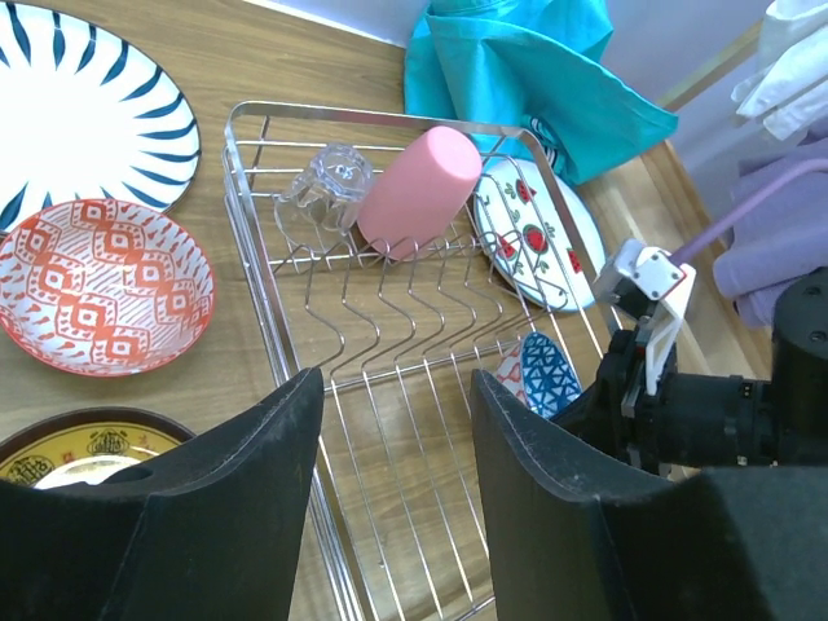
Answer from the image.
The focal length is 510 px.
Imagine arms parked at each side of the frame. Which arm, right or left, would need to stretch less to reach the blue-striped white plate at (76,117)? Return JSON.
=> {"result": "left"}
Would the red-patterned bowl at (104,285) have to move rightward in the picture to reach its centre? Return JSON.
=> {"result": "yes"}
